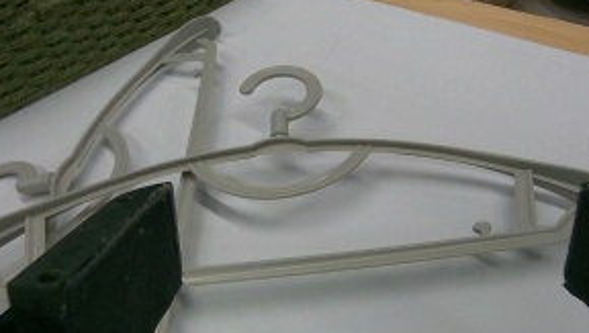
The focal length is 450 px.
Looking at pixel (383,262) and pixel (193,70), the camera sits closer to pixel (383,262).
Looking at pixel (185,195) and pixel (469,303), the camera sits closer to pixel (469,303).
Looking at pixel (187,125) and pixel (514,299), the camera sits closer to pixel (514,299).
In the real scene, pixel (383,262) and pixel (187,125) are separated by 0.211 metres, point to point.
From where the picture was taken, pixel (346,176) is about 0.309 metres away.
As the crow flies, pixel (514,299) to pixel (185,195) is 0.208 metres.
